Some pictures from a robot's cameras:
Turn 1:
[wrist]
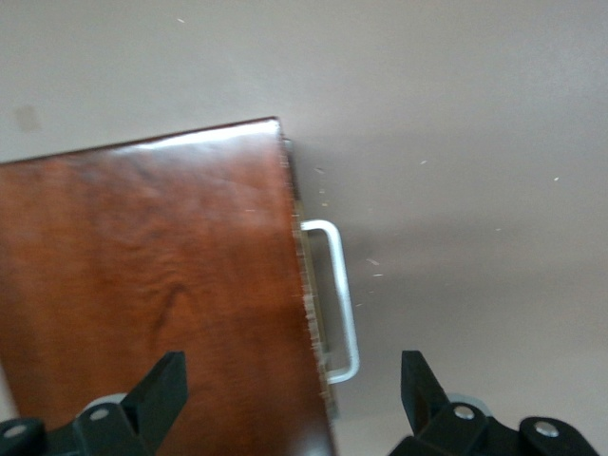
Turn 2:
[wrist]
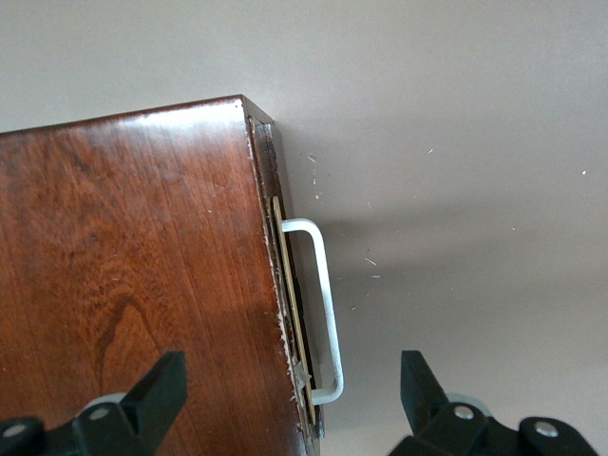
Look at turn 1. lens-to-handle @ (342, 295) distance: 0.354 m.
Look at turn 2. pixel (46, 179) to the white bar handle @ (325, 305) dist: 0.214 m.
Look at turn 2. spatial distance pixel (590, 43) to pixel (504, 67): 0.095 m.
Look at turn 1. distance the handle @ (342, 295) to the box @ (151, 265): 0.173 m.
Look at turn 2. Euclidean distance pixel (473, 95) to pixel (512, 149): 0.079 m.
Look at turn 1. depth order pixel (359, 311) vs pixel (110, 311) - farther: Pixel (359, 311).
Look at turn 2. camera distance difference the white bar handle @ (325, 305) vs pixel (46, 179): 0.079 m.
